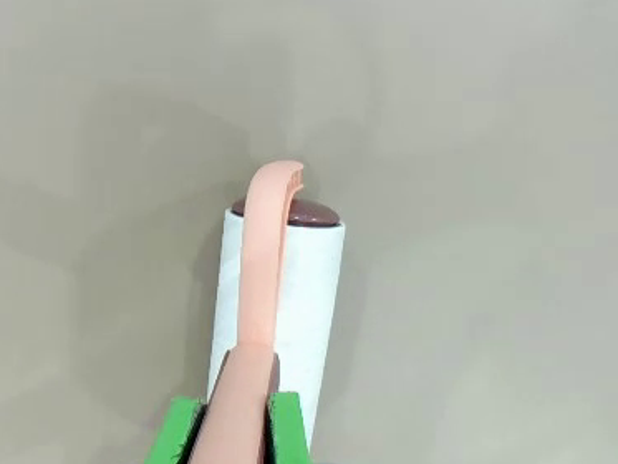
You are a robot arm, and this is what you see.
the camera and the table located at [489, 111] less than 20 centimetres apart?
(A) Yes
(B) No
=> (B) No
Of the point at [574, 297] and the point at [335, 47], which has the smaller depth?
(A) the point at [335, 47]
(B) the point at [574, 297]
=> (A) the point at [335, 47]
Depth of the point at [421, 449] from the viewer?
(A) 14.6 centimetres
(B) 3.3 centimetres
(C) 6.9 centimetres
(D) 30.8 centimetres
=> (D) 30.8 centimetres
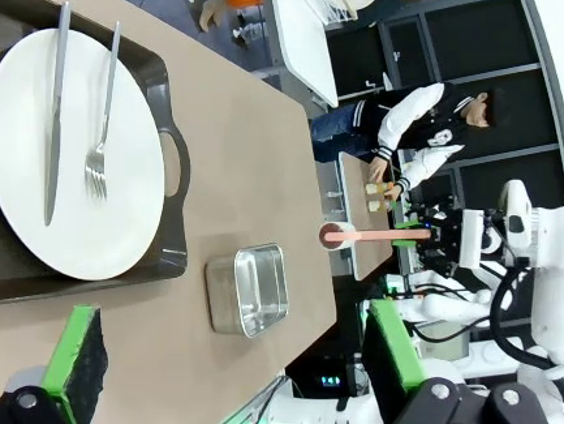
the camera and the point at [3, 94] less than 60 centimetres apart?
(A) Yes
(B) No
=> (A) Yes
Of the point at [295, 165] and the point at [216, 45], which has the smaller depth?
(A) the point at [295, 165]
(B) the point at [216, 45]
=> (A) the point at [295, 165]
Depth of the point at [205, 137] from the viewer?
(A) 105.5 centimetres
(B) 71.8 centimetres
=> (B) 71.8 centimetres
